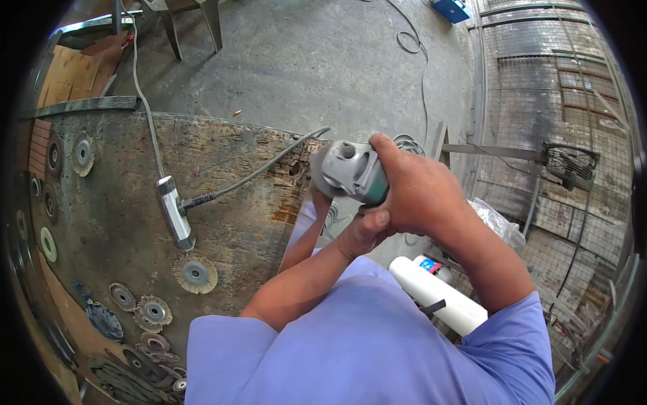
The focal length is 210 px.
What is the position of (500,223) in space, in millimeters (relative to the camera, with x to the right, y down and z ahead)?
(1247, 138, 1091)

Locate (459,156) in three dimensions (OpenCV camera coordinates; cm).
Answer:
(126.0, -43.5, 163.4)

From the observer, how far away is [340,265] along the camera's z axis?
316mm

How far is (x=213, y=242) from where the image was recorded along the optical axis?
34.3cm

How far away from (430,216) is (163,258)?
0.441 meters

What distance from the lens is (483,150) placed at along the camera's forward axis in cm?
114.4

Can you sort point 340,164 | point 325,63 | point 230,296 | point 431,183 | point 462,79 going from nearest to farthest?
point 431,183 → point 340,164 → point 230,296 → point 325,63 → point 462,79

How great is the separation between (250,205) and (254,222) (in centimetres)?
3.3

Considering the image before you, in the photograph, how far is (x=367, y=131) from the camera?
3.989 feet

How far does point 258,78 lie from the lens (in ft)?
3.109

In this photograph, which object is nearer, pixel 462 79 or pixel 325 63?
pixel 325 63

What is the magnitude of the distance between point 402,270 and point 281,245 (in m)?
1.328

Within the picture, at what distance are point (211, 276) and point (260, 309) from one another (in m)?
0.130

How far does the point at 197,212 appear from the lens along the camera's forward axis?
1.047 ft

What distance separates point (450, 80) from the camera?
55.20 inches

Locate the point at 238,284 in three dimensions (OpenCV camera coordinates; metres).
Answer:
(-0.175, 0.166, 0.381)

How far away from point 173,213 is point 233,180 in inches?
4.63

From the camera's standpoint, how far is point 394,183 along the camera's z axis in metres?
0.219

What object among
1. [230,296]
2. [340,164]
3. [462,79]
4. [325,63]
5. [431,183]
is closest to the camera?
[431,183]

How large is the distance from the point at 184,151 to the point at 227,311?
0.338 m

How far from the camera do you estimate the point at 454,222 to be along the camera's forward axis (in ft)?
0.602

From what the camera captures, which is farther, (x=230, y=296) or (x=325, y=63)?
(x=325, y=63)
